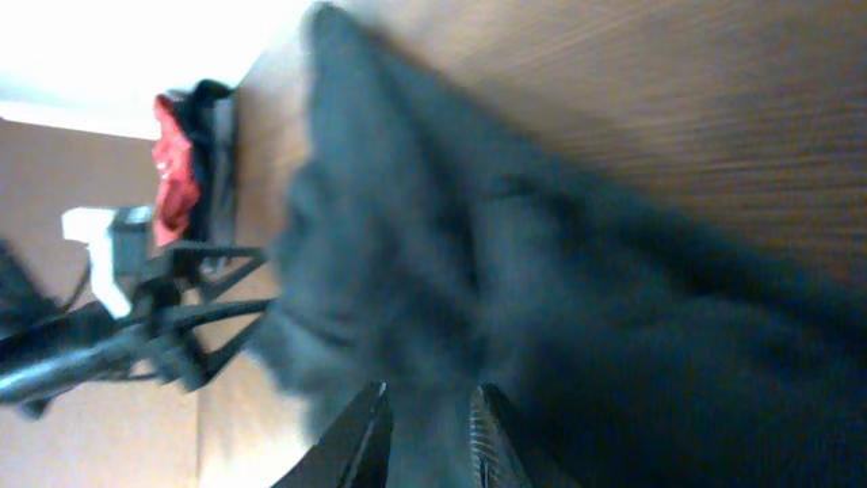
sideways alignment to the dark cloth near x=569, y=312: 0.04 m to the right.
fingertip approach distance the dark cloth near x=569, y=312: 0.03 m.
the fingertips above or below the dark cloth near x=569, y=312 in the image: Below.
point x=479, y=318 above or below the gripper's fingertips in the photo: Above.
